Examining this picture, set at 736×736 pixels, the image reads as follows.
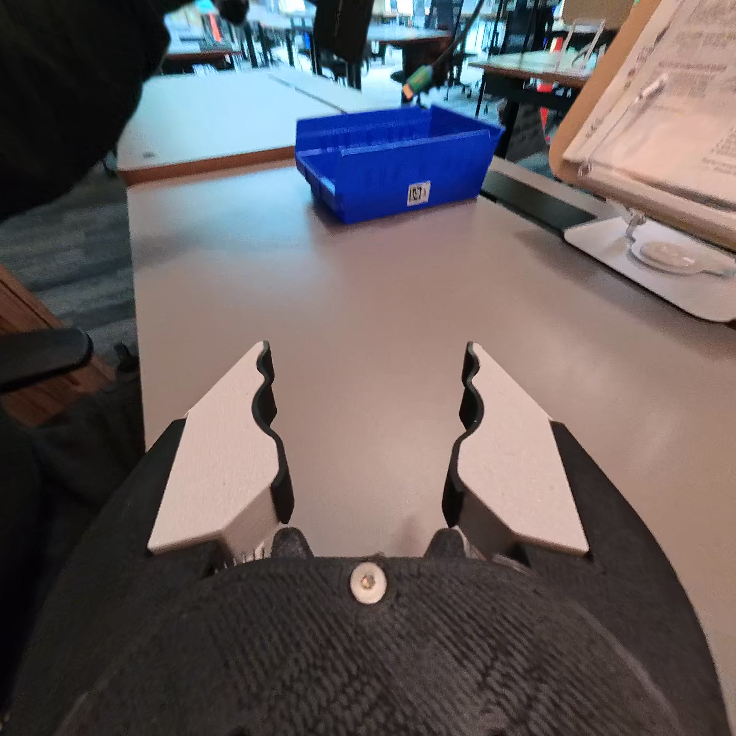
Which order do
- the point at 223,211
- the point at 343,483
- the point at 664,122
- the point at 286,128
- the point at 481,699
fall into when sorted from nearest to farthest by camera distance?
1. the point at 481,699
2. the point at 343,483
3. the point at 664,122
4. the point at 223,211
5. the point at 286,128

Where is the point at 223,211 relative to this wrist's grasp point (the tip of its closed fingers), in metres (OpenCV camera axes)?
(-0.251, -0.257, 0.383)

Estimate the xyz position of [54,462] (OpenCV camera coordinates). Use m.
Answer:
(-0.297, 0.089, 0.292)

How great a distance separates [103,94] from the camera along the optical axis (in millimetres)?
303

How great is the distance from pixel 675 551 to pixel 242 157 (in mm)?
879

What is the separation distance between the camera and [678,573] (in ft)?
0.640

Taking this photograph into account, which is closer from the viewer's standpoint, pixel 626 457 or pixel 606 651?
pixel 606 651

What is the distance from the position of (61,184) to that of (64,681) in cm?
45.1

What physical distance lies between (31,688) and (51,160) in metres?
0.440

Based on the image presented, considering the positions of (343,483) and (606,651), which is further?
(343,483)

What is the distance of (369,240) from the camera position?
47.0 cm

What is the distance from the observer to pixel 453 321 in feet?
1.151

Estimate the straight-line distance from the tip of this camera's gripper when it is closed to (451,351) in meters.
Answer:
0.189

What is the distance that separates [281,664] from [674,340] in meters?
0.449

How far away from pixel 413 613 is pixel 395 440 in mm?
212

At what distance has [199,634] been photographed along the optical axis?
0.145ft

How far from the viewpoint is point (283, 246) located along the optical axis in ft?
1.503

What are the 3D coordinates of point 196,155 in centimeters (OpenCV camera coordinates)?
(-36.3, -44.9, 65.2)

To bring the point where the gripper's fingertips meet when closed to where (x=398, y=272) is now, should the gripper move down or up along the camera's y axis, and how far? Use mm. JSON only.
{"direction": "up", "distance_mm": 113}

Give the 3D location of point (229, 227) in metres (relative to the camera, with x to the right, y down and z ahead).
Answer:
(-0.223, -0.227, 0.498)

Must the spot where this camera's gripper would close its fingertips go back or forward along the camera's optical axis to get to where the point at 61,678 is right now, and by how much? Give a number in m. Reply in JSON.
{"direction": "back", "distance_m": 0.110}

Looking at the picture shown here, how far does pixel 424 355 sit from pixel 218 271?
0.987 feet

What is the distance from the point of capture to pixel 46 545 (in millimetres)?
246

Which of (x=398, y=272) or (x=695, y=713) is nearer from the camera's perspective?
(x=695, y=713)

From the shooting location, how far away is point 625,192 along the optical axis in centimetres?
33.3

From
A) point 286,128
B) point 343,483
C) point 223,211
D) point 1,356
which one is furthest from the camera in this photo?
point 286,128

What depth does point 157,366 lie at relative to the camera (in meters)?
0.308
